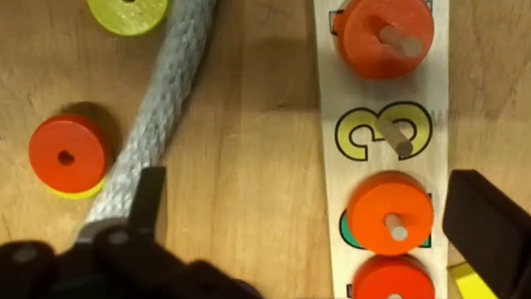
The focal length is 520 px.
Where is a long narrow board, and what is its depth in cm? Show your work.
Pixel: (409, 99)
Endpoints: (319, 80), (447, 79)
Size in the image = sqrt((447 - 319)^2 + (80 - 79)^2) = 128 px
Physical size ≈ 5.3 cm
Distance from the camera = focal length * physical size / size in the image = 520 * 5.3 / 128 = 21.5 cm
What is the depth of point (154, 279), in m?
0.096
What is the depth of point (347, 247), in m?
0.247
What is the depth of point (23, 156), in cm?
25.8
